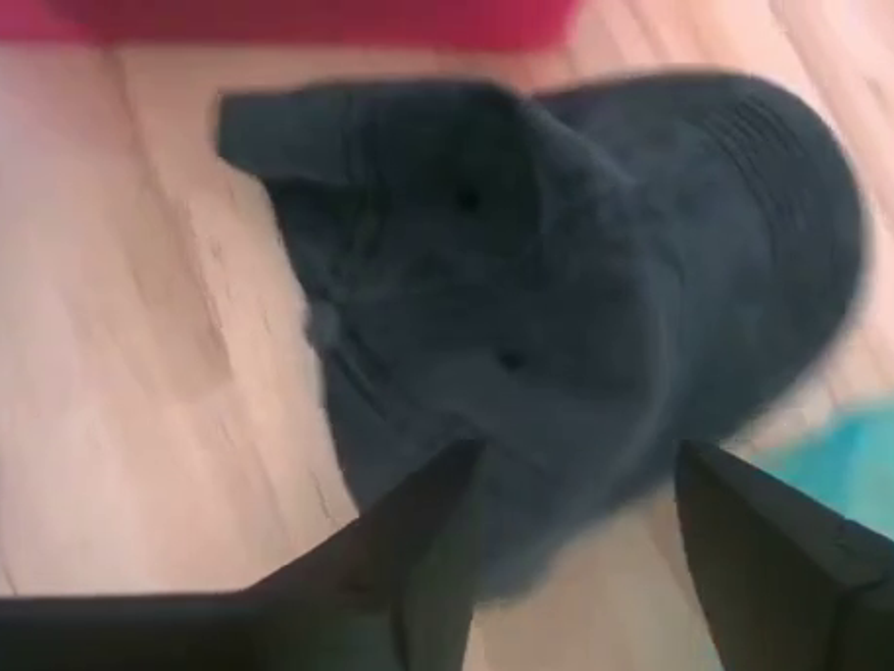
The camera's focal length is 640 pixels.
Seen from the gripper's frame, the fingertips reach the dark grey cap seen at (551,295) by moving 0.1 in left, 0.1 in up and 3.9 in forward.
